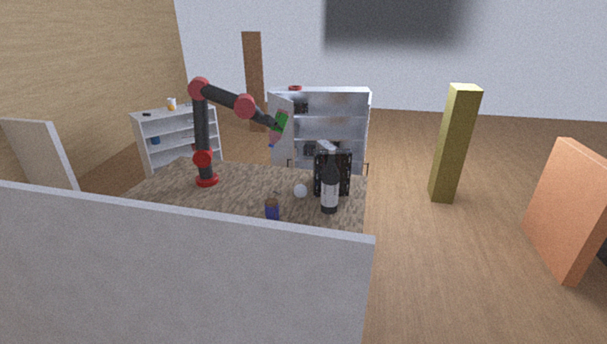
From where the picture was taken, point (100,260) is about 0.61m away.
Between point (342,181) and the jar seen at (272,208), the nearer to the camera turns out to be the jar seen at (272,208).
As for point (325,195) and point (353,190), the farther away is point (353,190).
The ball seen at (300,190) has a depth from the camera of 1.37m.
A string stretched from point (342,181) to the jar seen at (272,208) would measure 0.38m.
